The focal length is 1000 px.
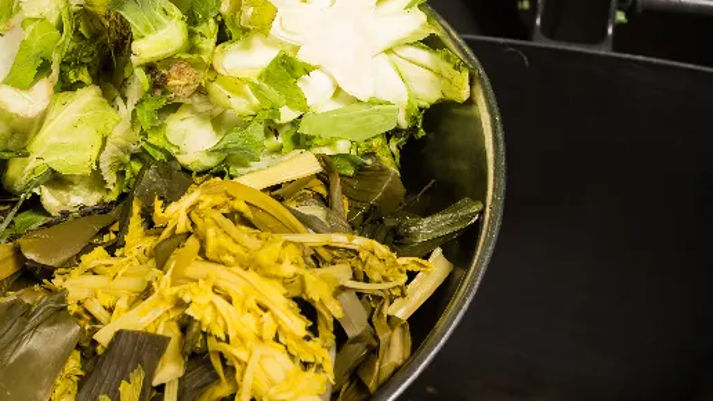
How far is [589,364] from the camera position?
3.94 feet

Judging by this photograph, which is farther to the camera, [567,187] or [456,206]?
[567,187]

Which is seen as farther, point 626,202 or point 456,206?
point 626,202

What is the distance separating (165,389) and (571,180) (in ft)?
1.98

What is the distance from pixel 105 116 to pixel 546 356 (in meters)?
0.71

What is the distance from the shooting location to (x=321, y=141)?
0.69 meters

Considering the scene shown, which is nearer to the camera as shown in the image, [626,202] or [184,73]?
[184,73]

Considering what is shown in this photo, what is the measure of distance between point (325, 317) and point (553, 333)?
62 cm

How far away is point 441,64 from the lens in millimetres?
705

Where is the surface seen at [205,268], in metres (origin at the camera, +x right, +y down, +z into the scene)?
(-0.09, 0.04, 0.60)

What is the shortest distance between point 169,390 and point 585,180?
0.61 m

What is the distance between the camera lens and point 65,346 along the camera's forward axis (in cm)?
60

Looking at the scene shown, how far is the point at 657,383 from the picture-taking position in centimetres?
118

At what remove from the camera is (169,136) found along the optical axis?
66 centimetres

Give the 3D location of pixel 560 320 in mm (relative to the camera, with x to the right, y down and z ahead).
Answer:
(225, 132, 1181)

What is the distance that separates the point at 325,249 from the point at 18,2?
0.85 ft

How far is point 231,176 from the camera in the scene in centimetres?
68

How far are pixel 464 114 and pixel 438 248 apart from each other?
0.33 feet

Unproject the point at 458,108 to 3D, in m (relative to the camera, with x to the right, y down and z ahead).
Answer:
(0.07, -0.07, 0.72)

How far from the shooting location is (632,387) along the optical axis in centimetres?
120

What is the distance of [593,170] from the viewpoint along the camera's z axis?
1072 mm
